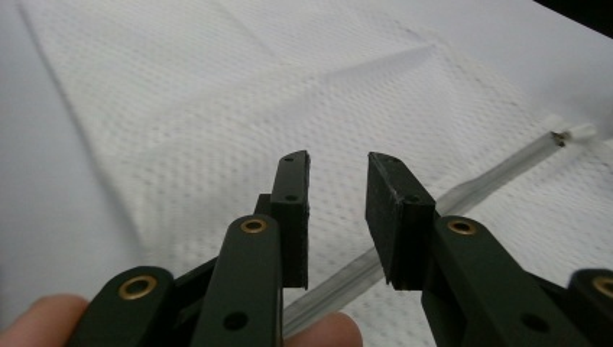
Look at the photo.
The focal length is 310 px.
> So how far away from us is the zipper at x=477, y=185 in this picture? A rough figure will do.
18cm.
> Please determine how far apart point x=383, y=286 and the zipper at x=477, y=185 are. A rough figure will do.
9cm.
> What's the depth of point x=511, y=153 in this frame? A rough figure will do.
20cm.
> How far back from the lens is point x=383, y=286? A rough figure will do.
14cm.
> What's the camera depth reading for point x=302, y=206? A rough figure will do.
8cm.
